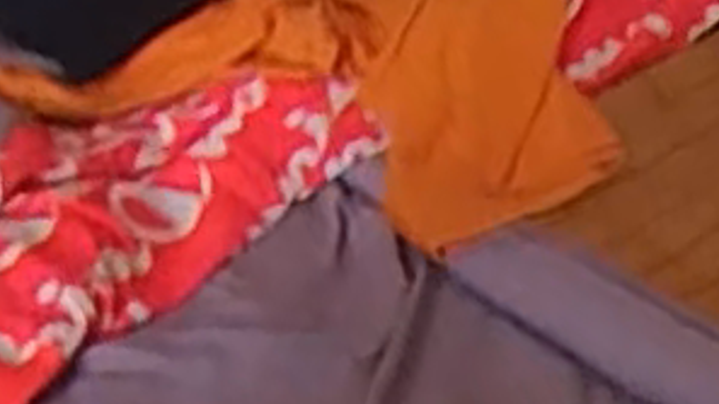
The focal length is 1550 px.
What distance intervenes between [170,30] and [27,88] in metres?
0.103

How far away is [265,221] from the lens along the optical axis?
3.102 feet

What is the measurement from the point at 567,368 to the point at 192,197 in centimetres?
26.3

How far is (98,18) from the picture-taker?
1.070 meters

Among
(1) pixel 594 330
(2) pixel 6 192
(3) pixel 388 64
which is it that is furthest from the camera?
(3) pixel 388 64

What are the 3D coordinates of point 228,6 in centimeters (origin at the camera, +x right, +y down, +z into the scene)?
(-8.7, -13.1, 104.6)

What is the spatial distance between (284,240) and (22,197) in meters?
0.154

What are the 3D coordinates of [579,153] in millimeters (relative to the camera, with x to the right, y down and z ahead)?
(134, -30, 940)

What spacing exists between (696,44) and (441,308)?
0.286 m

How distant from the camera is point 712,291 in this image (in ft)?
2.734

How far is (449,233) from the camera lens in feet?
2.947

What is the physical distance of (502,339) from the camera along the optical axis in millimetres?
838

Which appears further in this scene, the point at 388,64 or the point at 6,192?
the point at 388,64

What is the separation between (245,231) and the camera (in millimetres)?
939

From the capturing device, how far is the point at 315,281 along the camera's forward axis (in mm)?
900

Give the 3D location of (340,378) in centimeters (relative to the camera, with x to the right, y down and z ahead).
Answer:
(-1.1, 9.7, 84.9)

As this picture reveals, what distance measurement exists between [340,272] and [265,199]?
0.081m

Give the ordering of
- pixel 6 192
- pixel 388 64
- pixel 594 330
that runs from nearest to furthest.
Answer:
pixel 594 330 → pixel 6 192 → pixel 388 64

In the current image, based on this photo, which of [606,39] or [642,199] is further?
[606,39]

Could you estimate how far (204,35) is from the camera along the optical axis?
1.043 metres

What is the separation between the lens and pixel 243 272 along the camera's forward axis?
3.015 ft

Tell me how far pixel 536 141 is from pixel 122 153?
0.839 ft

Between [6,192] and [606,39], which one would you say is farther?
[606,39]
